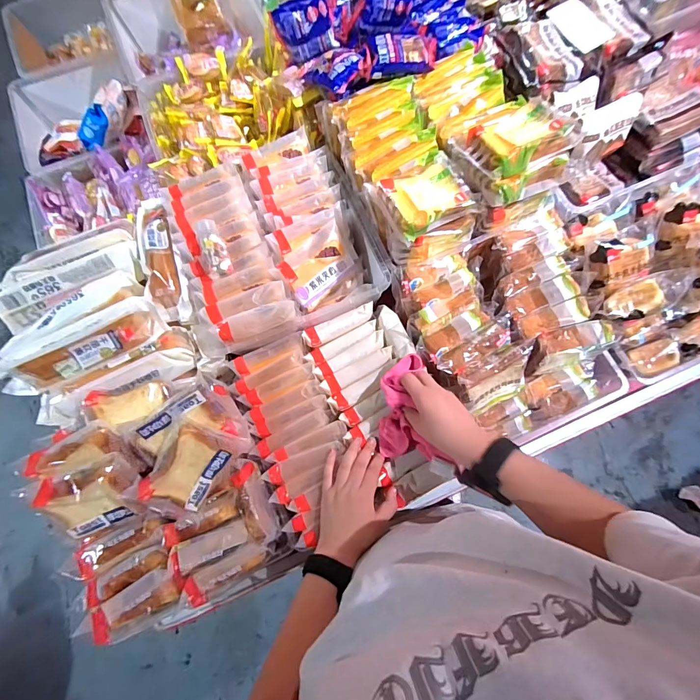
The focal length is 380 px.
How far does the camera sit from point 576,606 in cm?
22.9

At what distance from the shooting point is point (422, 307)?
0.579 meters

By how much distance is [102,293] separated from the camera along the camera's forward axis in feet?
1.904

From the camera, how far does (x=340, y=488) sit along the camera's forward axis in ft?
1.689

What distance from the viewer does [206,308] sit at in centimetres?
55.6

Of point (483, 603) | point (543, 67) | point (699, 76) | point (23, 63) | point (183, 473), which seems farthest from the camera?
point (23, 63)

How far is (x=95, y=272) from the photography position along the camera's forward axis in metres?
0.607

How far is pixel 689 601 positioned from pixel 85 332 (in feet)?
2.283

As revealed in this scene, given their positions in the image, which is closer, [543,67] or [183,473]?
[183,473]

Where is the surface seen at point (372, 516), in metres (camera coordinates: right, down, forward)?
(0.031, 0.223, 0.503)

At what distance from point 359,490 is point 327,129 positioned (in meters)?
0.566

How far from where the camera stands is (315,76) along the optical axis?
609mm

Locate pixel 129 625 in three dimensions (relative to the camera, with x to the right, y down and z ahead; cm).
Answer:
(-29.9, 37.5, 51.0)

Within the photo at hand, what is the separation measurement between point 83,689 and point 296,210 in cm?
153.1

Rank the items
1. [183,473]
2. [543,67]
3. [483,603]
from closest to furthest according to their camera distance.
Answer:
[483,603]
[183,473]
[543,67]

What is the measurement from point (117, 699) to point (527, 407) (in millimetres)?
1469

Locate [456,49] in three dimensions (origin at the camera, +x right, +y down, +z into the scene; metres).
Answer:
(0.177, -0.500, 0.625)

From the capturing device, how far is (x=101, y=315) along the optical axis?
1.894 ft

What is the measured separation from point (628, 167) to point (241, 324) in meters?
0.680

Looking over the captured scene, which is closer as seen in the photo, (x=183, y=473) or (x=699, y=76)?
(x=183, y=473)

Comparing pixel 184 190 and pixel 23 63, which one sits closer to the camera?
pixel 184 190

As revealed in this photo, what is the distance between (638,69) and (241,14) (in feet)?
2.834

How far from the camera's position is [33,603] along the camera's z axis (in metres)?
1.228
